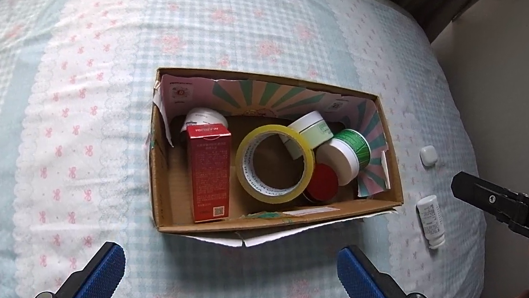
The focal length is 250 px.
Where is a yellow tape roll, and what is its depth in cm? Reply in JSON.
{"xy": [247, 175], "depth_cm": 32.1}
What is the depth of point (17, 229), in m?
0.255
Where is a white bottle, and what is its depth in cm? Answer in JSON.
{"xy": [427, 206], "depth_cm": 38.8}
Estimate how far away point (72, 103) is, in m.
0.313
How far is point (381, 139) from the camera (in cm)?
32.5
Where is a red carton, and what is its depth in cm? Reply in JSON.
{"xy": [210, 141], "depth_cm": 25.0}
